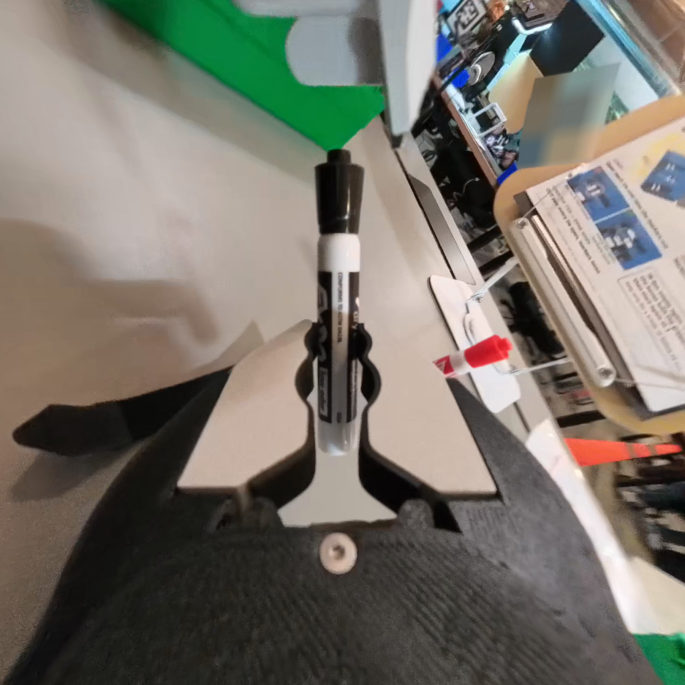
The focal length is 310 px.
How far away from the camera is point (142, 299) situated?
17.7 centimetres

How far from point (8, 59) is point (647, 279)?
21.58 inches

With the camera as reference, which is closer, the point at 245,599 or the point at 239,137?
the point at 245,599

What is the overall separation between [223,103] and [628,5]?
7363 mm

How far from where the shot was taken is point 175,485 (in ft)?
0.209

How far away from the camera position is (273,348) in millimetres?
108

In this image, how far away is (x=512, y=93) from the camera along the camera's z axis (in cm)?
165.9

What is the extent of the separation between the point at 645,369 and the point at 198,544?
42.7cm

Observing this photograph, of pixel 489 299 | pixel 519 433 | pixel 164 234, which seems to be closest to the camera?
pixel 164 234

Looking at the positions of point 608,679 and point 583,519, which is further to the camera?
point 583,519

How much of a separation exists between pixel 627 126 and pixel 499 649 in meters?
0.526

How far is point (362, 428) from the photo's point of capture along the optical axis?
7.9 centimetres

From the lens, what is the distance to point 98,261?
0.168 m

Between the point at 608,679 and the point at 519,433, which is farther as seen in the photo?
the point at 519,433

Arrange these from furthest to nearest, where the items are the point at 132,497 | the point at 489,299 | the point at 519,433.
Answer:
1. the point at 489,299
2. the point at 519,433
3. the point at 132,497

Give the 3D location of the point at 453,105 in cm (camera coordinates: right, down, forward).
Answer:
(61.5, -133.0, 171.7)

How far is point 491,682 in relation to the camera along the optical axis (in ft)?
0.128

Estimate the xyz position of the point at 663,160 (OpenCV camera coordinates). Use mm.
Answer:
(350, -198, 338)

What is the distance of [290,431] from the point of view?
77 millimetres

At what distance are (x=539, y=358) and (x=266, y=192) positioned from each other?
3768 mm

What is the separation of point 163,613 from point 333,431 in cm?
9.3

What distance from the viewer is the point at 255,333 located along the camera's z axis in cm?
22.1

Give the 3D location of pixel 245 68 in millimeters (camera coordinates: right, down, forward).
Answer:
(-97, -274, 304)
